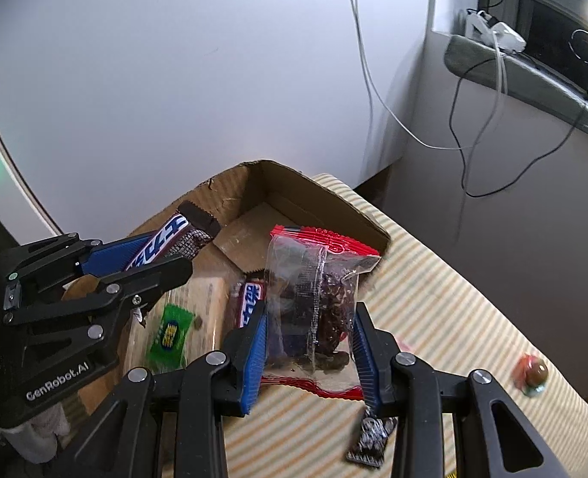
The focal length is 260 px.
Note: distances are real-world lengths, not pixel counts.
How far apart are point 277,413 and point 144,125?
0.854 ft

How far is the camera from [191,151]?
9.53 inches

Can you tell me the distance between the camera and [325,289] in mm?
96

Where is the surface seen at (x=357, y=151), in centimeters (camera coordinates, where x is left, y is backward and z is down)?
(-11.1, -43.9, -15.5)

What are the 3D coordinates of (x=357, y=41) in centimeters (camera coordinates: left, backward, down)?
(-8.1, -27.4, -26.6)

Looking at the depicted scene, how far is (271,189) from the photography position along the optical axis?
283mm

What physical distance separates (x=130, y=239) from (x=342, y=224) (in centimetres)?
16.6

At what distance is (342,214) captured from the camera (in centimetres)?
21.8

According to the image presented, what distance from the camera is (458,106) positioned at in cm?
37.8

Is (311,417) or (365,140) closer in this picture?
(311,417)

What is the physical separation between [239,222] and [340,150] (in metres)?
0.22

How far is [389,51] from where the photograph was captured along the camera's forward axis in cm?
31.9

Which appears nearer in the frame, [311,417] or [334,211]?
[311,417]

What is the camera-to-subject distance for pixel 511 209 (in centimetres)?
39.0

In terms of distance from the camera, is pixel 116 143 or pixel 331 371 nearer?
pixel 331 371

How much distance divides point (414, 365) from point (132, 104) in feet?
0.83

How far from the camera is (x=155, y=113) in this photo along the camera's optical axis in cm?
19.1

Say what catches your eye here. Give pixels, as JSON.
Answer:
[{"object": "clear snack packet", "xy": [314, 310]}]
